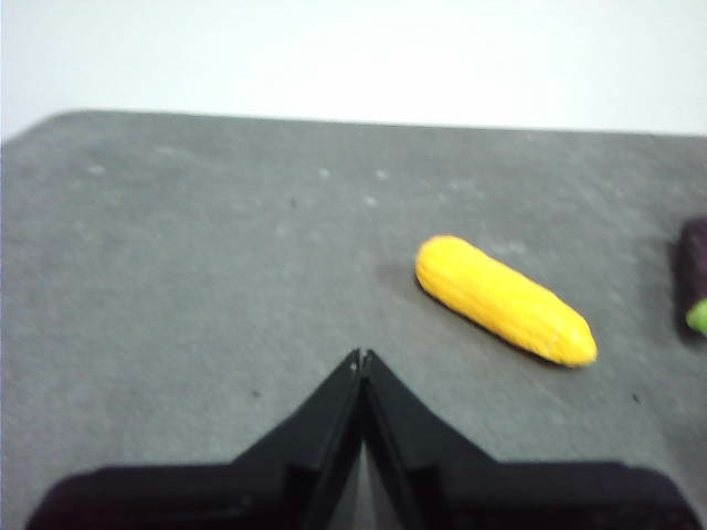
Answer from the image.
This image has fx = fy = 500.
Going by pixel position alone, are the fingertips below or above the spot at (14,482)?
Above
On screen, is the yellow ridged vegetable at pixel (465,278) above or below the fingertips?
Above
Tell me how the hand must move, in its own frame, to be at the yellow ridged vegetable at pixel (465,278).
Right 2.7 inches, down 2.1 inches and forward 7.7 inches
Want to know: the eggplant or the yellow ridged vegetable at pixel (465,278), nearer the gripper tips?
The yellow ridged vegetable
